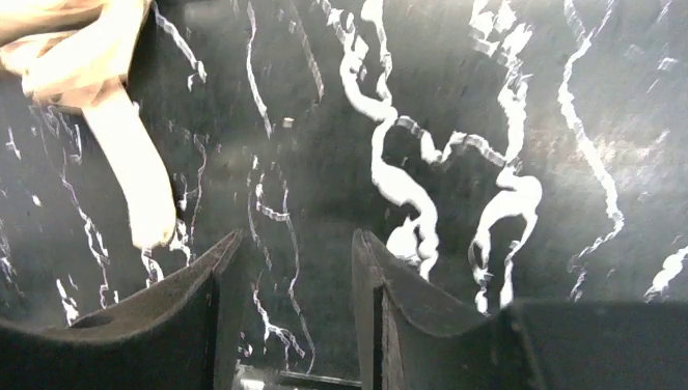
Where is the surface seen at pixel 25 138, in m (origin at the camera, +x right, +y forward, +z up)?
(-0.169, 0.228, 0.030)

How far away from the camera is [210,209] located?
8.33 inches

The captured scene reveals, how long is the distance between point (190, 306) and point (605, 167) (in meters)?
0.147

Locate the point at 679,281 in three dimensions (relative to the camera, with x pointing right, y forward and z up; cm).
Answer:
(12.1, 16.8, -3.1)

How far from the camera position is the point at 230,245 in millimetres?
127

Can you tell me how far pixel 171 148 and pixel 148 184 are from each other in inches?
0.87

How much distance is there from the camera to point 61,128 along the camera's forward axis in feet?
0.720

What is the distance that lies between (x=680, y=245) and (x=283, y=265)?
0.155 meters

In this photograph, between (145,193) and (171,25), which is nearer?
(171,25)

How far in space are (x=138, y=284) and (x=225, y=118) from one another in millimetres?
113

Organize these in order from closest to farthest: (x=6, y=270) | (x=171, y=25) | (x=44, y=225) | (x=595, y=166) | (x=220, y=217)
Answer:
(x=595, y=166) < (x=171, y=25) < (x=220, y=217) < (x=44, y=225) < (x=6, y=270)

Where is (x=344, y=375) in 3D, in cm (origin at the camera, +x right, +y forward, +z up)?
(0.0, 22.4, -9.0)

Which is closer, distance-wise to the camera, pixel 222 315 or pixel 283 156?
pixel 222 315

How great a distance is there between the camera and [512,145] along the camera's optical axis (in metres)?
0.167

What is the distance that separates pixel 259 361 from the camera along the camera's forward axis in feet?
0.776

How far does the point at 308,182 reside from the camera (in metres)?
0.193

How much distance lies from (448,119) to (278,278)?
108 millimetres

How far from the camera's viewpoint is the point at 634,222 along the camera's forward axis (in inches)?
6.50

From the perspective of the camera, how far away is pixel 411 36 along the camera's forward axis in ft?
0.536

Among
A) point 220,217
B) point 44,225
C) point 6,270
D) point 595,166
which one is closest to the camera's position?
point 595,166

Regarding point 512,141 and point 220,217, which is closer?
point 512,141

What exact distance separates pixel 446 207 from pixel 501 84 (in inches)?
2.01

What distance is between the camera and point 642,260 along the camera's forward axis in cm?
16.9
